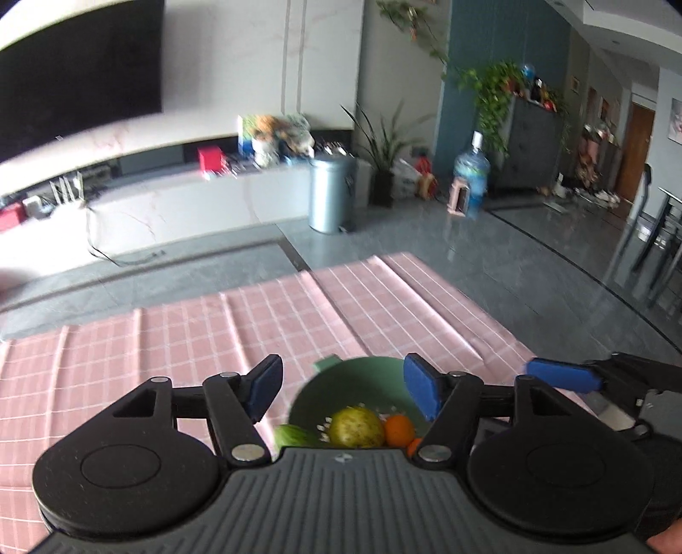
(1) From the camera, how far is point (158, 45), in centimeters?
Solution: about 99.9 centimeters
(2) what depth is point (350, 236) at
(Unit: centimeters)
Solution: about 166.3 centimeters
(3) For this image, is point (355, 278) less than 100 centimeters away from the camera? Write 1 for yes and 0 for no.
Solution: 1
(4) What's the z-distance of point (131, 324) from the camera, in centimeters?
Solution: about 47.0 centimeters
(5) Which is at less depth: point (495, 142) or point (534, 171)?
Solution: point (495, 142)
